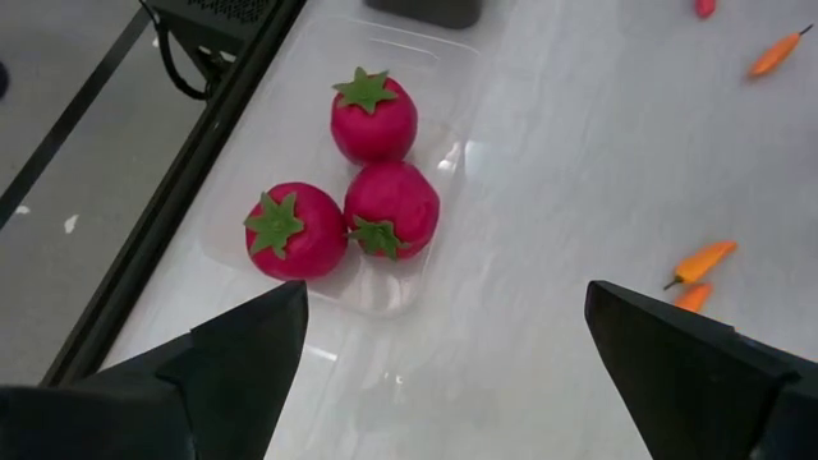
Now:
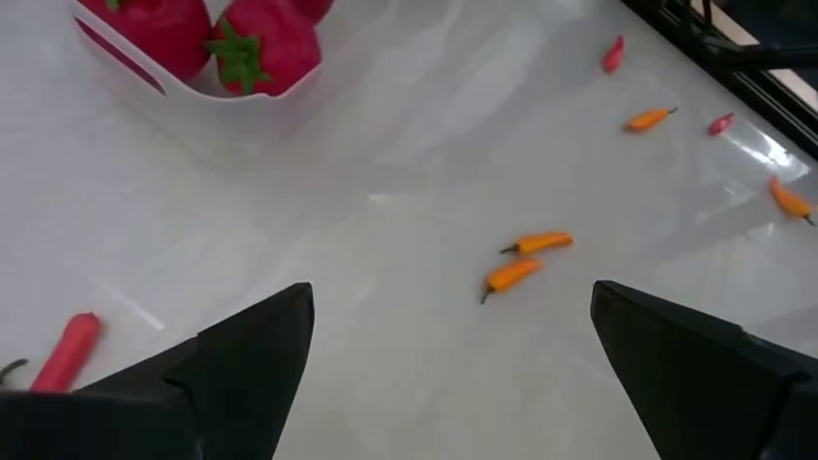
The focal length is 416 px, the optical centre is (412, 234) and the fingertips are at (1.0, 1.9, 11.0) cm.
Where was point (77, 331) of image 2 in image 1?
out of view
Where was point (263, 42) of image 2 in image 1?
[395, 222]
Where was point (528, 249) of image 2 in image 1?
[692, 278]
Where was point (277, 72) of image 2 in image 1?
[413, 237]
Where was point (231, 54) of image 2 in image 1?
[369, 236]
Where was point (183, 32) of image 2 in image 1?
[329, 240]
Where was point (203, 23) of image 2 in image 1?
[337, 220]
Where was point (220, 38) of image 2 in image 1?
[356, 228]
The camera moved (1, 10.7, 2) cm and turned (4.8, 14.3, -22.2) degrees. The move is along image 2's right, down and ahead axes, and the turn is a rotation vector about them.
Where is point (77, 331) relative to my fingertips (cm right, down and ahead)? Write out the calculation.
In image 1: out of view, so can't triangulate
Estimated depth ≈ 20.1 cm
Right of the camera ≈ -16.4 cm
Down from the camera ≈ 4.7 cm
From the fingertips = (right, down, depth) - fingertips = (-16.4, 4.7, 20.1) - (1.0, 1.9, 11.0) = (-17.4, 2.8, 9.1) cm
Between the fingers? no
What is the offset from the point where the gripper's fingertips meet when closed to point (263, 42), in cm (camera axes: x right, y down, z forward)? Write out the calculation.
In image 1: (395, 222)
Lens distortion: small
Without the rotation = (395, 222) rotated by (-4.8, -14.3, 22.2) degrees = (290, 230)
Parallax in y = 230 - 42 = 188 px
Pixels from centre = 230 - 234 = -4 px
Depth = (focal length * move down - pixels from centre * move ahead) / parallax = (416 * 10.7 - (-4) * 2) / 188 = (4451.2 - (-8)) / 188 = 4459.2 / 188 = 23.7 cm
Right of the camera ≈ -8.5 cm
Down from the camera ≈ -11.1 cm
From the fingertips = (right, down, depth) - fingertips = (-8.5, -11.1, 23.7) - (1.0, 1.9, 11.0) = (-9.5, -13.0, 12.7) cm
Between the fingers? no
